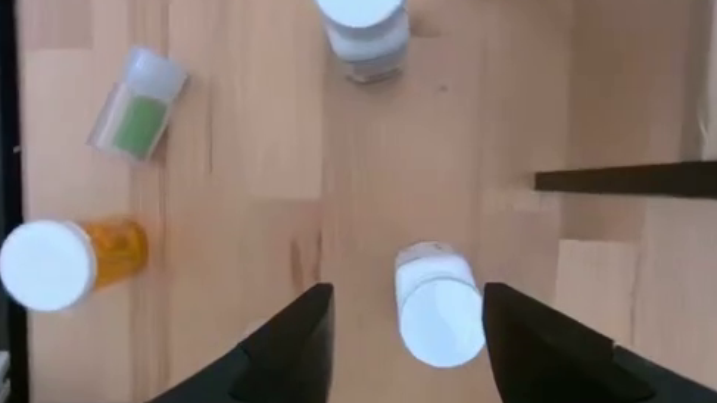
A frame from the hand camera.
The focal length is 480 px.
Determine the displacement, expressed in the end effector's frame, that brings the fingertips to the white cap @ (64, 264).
0.155 m to the left, 0.043 m down and 0.110 m forward
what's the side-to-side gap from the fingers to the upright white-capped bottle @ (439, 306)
0.021 m to the right
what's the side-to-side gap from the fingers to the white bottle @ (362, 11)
0.012 m to the left
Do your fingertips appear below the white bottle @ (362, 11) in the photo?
yes
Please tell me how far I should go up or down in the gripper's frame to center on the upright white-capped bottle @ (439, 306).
0.050 m down
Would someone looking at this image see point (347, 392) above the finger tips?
no
